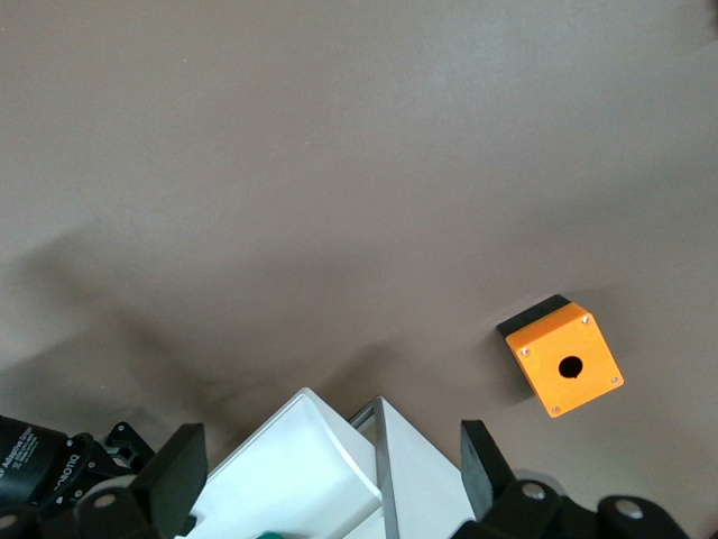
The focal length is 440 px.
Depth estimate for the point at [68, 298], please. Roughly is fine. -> 44 cm.
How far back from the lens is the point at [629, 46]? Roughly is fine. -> 38 cm.
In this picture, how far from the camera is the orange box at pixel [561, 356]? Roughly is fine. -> 38 cm.
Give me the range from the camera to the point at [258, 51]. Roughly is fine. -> 39 cm.
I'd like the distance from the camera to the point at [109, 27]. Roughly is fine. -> 38 cm.
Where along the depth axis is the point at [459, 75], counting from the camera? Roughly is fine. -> 39 cm.
